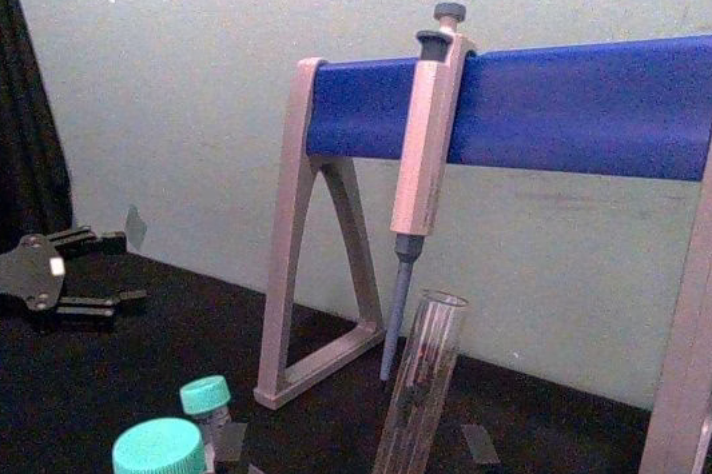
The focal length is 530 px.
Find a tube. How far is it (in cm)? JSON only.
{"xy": [413, 414], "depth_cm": 18.3}
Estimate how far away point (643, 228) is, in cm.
37.6
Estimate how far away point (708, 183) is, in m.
0.237
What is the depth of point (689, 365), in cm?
24.7
